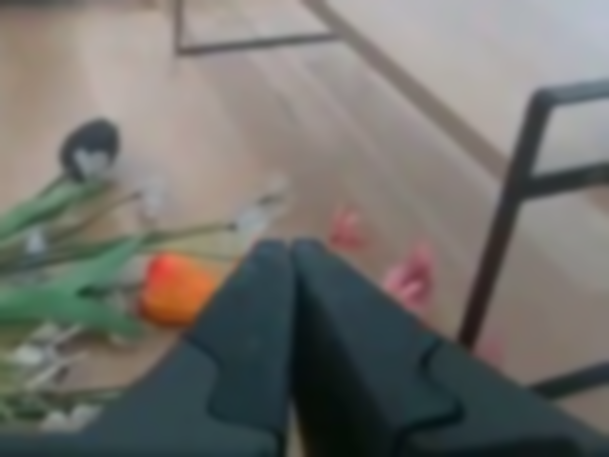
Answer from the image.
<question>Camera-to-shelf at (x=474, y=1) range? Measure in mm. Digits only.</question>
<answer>444</answer>
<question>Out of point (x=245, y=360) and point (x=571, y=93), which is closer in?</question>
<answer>point (x=245, y=360)</answer>
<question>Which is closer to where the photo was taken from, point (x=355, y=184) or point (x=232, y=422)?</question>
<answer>point (x=232, y=422)</answer>
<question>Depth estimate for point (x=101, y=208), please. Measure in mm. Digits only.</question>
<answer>477</answer>
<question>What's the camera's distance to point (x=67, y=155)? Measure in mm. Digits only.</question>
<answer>494</answer>
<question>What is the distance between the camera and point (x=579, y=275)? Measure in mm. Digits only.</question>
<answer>505</answer>
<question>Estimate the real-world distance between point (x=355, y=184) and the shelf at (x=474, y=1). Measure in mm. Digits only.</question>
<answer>155</answer>
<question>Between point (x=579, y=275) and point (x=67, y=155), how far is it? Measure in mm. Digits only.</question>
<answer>333</answer>
